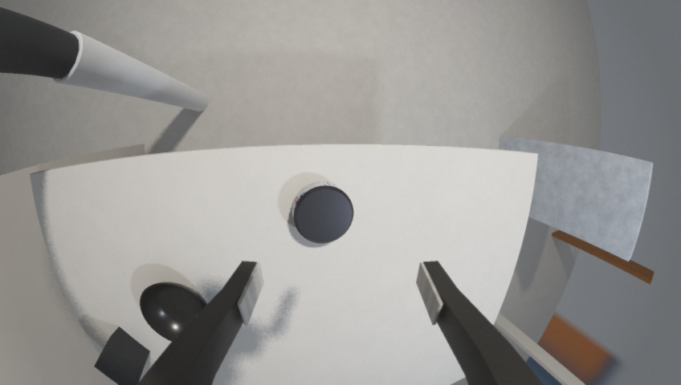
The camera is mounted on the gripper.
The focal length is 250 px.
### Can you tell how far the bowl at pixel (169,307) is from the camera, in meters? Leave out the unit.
0.34

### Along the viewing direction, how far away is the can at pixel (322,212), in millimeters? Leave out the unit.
337

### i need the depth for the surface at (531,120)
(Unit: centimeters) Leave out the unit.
161

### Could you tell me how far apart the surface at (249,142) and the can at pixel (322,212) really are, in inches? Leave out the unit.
37

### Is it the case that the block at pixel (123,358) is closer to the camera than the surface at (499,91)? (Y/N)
Y

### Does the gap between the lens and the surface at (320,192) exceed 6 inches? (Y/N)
Y

